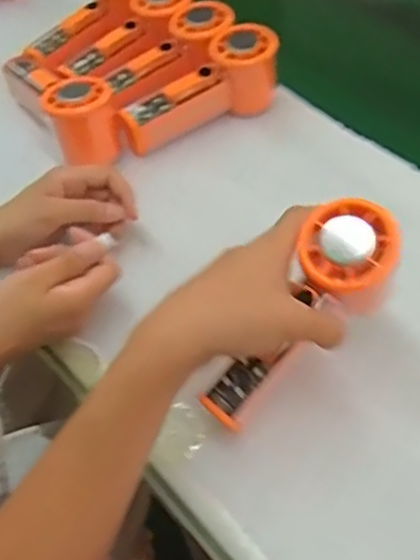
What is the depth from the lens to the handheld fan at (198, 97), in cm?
57.3
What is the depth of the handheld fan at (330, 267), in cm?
38.5
